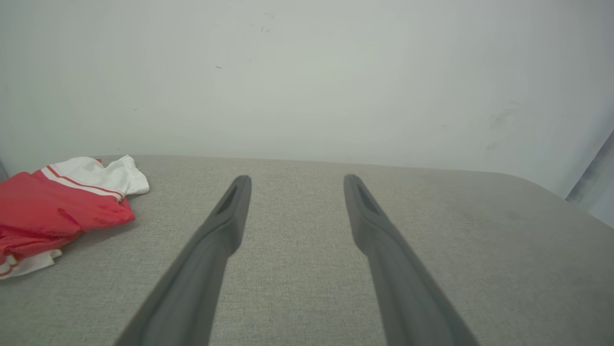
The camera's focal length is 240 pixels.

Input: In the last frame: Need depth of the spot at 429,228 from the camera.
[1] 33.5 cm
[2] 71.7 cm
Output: 1
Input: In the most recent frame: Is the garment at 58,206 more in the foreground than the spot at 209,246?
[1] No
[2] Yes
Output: 1
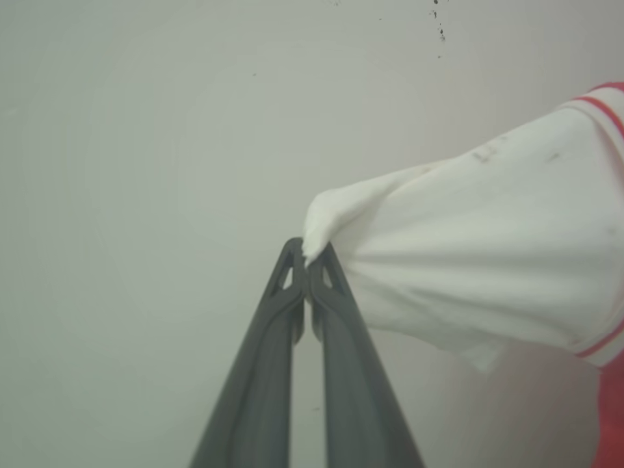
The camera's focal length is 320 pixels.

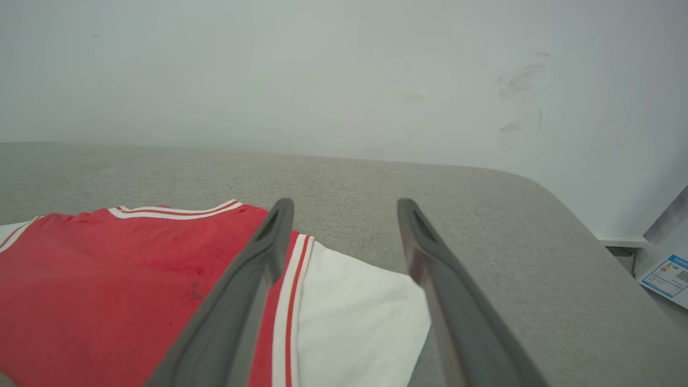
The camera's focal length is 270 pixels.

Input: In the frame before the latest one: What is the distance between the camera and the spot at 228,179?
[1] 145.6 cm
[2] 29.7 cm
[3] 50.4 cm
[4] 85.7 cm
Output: 2
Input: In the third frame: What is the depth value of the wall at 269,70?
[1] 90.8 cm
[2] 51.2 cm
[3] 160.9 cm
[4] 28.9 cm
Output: 2
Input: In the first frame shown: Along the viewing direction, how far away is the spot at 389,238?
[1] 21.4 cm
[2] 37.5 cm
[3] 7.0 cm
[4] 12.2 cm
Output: 3
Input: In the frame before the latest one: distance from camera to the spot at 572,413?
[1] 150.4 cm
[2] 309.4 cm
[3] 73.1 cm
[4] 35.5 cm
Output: 4
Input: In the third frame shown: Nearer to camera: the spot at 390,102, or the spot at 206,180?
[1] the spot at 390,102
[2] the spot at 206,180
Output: 2
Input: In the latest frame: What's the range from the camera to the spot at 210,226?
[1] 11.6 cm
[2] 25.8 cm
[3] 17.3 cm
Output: 2
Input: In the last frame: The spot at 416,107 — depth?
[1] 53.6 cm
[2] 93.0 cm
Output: 1
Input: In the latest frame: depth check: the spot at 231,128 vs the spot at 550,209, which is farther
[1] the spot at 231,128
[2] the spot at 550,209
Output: 1
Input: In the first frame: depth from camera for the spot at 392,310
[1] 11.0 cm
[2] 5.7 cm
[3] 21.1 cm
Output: 2
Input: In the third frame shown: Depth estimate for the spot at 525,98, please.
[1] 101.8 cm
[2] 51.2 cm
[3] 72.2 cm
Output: 2
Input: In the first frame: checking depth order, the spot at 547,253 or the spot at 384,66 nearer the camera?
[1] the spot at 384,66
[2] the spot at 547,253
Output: 2
